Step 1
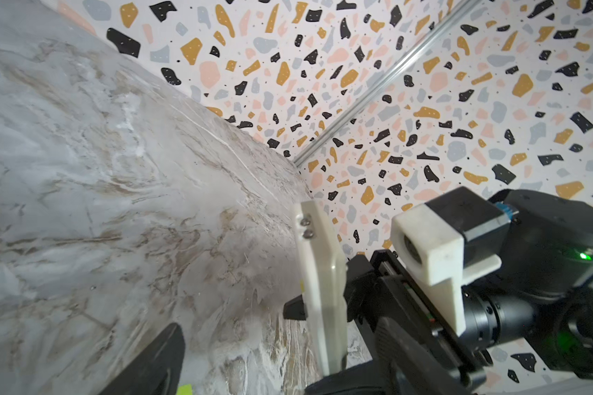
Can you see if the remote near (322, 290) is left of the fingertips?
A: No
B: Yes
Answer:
A
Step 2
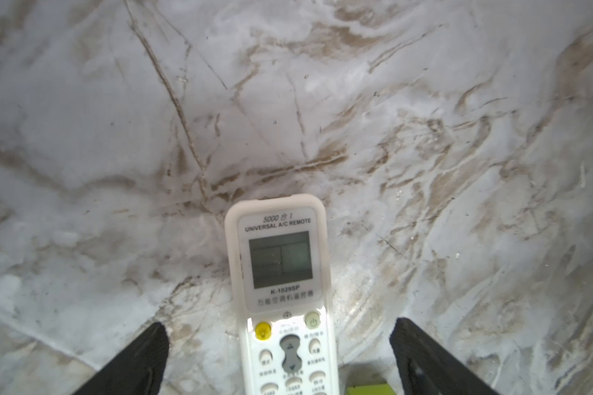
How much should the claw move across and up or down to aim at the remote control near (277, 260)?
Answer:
Right by 0 millimetres, up by 12 millimetres.
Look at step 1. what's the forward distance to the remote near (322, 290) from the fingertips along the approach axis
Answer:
13 millimetres.
